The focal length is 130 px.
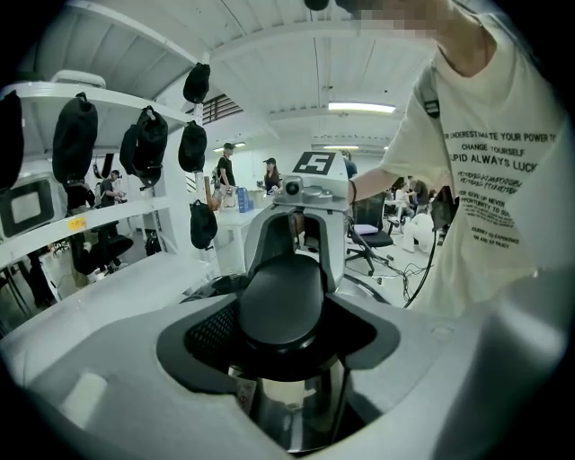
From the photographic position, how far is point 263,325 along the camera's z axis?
79 mm

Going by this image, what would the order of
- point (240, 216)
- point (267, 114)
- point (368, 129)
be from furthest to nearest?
point (368, 129)
point (267, 114)
point (240, 216)

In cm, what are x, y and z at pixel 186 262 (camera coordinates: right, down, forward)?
(-63.2, 22.7, 75.8)

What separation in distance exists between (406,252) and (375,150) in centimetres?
421.3

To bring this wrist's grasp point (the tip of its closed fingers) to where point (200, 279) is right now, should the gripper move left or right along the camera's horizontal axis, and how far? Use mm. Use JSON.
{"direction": "left", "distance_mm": 478}

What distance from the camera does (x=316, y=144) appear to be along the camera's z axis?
4414mm

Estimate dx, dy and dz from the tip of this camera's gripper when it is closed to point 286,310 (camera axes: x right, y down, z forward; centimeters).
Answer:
(-0.6, 0.5, -2.3)

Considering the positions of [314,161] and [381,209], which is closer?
[314,161]

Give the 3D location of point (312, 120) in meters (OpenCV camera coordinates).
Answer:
(0.766, -2.902, 3.076)

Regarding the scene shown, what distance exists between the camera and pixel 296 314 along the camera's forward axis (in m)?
0.084

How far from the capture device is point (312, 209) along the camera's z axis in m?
0.165

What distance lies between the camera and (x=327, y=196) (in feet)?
0.531

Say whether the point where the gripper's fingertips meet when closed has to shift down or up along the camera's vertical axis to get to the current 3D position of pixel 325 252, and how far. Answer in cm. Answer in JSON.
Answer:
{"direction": "up", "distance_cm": 3.1}

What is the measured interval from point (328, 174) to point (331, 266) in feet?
0.367

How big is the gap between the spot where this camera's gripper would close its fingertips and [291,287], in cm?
1.3

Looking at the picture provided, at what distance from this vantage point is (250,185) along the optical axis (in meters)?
4.555

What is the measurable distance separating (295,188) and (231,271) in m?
1.852

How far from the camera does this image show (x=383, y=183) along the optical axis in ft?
0.903

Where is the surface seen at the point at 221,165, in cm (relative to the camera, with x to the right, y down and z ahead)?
(-112.0, -112.0, 219.4)

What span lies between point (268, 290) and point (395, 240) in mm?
3283

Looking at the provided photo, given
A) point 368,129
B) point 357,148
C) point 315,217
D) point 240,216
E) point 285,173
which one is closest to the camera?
point 315,217

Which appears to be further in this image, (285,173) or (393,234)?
(393,234)

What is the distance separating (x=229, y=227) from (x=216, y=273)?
0.463 m

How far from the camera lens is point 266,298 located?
9.5 centimetres

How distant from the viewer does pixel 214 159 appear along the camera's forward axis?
418.4 cm

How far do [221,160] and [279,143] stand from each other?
2639 millimetres

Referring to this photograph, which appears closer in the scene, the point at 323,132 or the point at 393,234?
the point at 393,234
